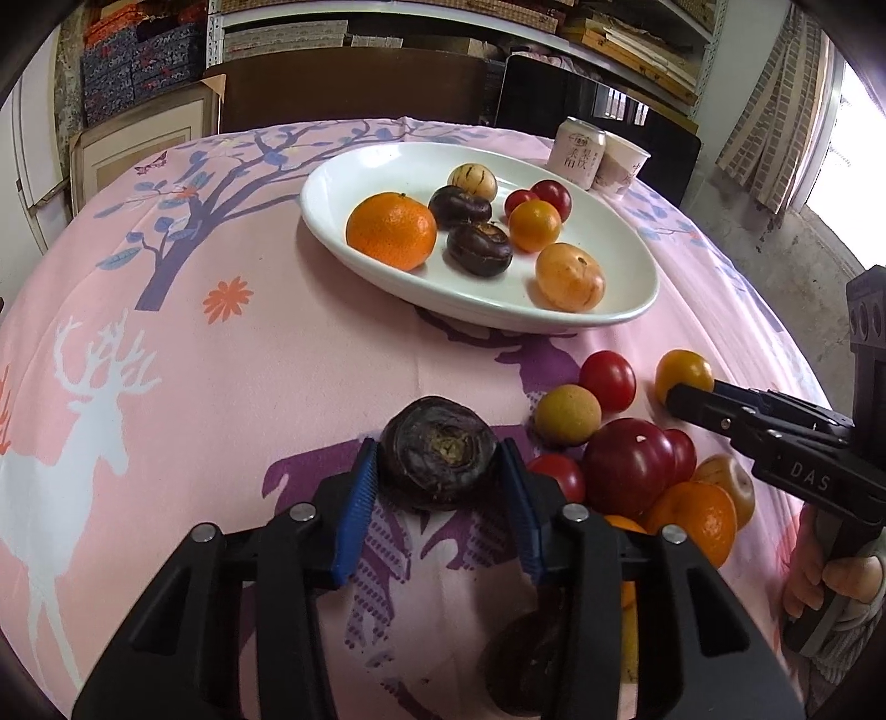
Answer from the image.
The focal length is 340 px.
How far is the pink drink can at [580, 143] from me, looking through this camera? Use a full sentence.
As far as I can tell, the pink drink can at [580, 143] is 32.0 centimeters from the camera.
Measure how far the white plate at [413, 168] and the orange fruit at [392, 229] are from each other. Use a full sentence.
The Euclidean distance from the white plate at [413, 168] to the orange fruit at [392, 229] measures 16.0 centimeters.
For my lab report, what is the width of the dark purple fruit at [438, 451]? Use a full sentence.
The dark purple fruit at [438, 451] is roughly 3.9 centimeters across.
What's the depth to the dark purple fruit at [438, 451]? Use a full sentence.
The camera is separated from the dark purple fruit at [438, 451] by 11.1 centimeters.
